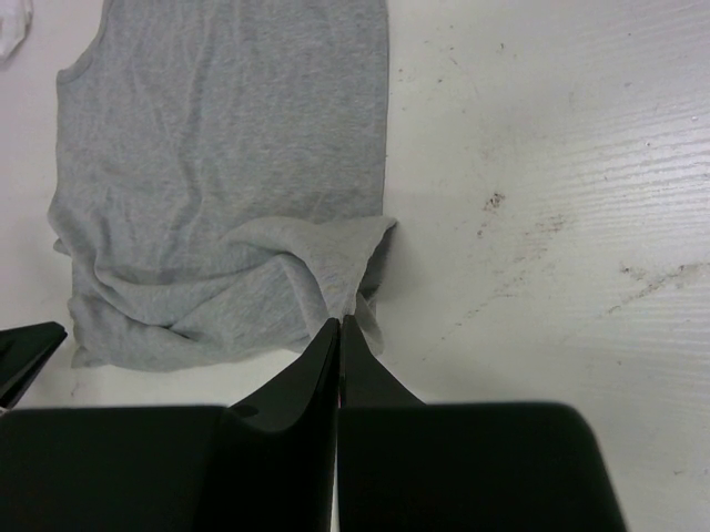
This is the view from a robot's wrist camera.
Input: When you look at this picture and think about how far things are from the camera, which would you say is nearer, the surface at (614, 218) or the surface at (499, 466)?
Output: The surface at (499, 466).
Input: When you look at this picture and think about how far things are from the camera, which would you say is nearer, the surface at (539, 427) or the surface at (310, 223)?
Output: The surface at (539, 427).
Input: When you look at this picture and think about how far things are from the camera, which would you say is nearer, the surface at (122, 254) or the surface at (521, 494)?
Output: The surface at (521, 494).
